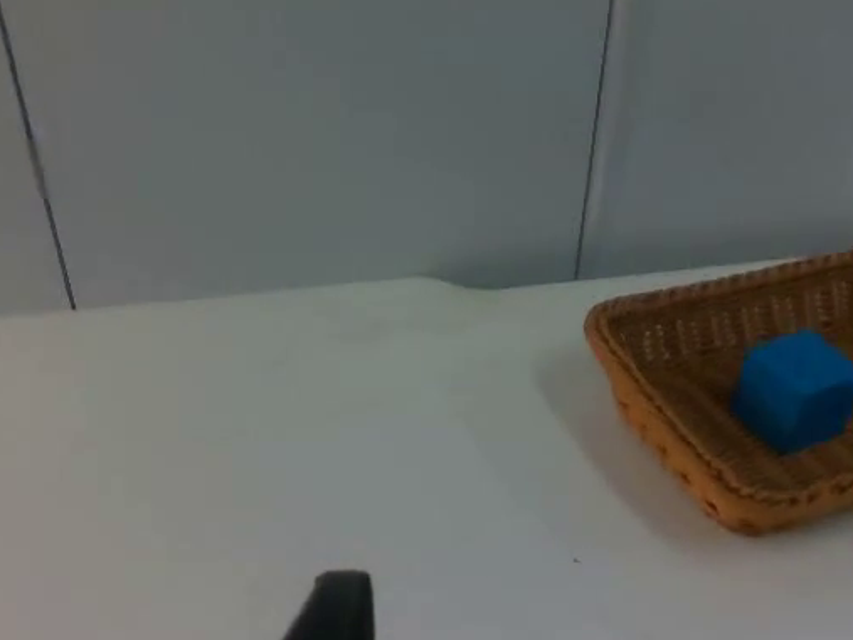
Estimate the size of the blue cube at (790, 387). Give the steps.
True size ~ 7.5 cm
Opposite edges: (748, 355), (843, 426)
Size in the image = sqrt((843 - 748)**2 + (426 - 355)**2) = 119 px
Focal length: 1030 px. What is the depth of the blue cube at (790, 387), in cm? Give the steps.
Depth = focal length * true size / size in the image = 1030 * 7.5 / 119 = 64.9 cm
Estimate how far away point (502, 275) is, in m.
0.829
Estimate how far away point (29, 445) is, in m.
0.648
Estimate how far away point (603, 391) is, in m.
0.699
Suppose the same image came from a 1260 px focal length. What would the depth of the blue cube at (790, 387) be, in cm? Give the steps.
Depth = focal length * true size / size in the image = 1260 * 7.5 / 119 = 79.4 cm
